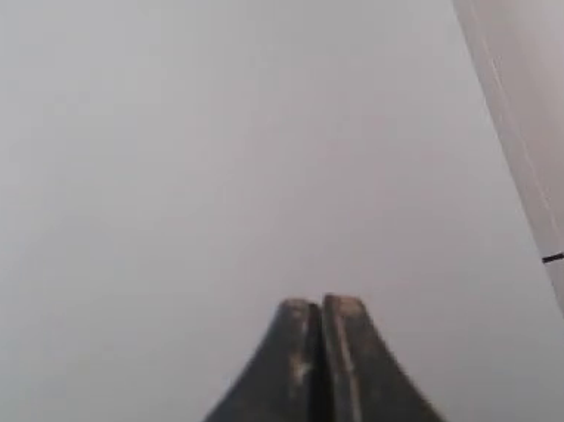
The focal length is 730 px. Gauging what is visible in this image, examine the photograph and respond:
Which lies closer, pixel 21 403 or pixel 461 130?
pixel 21 403

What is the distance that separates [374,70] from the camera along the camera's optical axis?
98.5 cm

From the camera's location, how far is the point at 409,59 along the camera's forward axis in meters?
1.00

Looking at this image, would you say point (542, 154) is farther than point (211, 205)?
Yes

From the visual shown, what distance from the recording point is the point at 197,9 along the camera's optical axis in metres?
0.94

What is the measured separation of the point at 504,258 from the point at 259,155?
0.37 meters

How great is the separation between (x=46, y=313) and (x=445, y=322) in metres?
0.49

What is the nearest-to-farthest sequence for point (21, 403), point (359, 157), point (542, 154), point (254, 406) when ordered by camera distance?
point (254, 406) < point (21, 403) < point (359, 157) < point (542, 154)

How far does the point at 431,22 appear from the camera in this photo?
1.02m

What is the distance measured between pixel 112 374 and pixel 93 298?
3.42 inches

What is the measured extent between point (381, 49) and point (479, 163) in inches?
8.27

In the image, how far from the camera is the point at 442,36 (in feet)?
3.35

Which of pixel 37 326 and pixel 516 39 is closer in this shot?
pixel 37 326

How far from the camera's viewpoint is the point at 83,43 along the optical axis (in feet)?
2.94

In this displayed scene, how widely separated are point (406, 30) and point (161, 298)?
19.58 inches

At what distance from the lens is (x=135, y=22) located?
0.92 metres

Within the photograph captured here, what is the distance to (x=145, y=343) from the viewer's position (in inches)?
33.99

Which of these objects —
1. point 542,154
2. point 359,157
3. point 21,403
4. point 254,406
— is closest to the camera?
point 254,406

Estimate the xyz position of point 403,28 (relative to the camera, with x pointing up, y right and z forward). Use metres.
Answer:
(0.259, 0.173, 1.009)

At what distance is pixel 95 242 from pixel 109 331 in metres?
0.10

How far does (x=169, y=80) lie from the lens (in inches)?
35.90

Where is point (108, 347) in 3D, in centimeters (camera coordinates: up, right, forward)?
(-15.3, -19.5, 85.5)

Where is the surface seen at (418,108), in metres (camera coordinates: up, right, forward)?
(0.142, 0.189, 0.992)
